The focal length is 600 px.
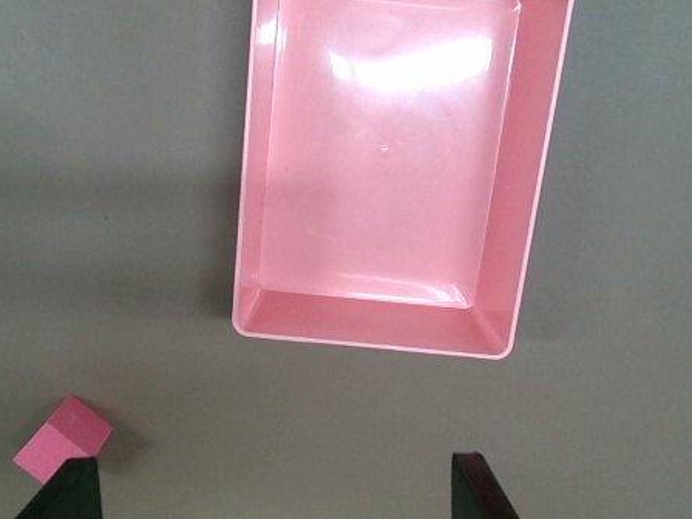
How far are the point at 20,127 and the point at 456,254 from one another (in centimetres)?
44.4

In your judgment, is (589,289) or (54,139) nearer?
(54,139)

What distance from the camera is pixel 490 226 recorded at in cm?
58.6

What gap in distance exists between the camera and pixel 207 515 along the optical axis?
67.7 centimetres

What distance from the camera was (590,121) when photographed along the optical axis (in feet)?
1.864

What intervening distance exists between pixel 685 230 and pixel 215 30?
491mm

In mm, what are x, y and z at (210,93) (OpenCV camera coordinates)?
(-128, -157, 555)

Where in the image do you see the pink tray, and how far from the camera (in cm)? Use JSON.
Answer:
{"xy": [536, 167], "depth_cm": 49.3}

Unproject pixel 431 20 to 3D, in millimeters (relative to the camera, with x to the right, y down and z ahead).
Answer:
(78, -218, 542)

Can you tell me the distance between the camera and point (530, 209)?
0.501 m

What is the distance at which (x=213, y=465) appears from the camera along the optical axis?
0.660 metres

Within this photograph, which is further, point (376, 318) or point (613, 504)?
point (613, 504)

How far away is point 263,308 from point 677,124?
42.6cm

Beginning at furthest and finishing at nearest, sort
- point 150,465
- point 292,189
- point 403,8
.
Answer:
point 150,465, point 292,189, point 403,8

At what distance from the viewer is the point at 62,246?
590 mm

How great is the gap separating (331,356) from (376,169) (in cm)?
19.9

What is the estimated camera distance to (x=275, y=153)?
57.4 cm

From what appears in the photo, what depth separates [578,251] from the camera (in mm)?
602
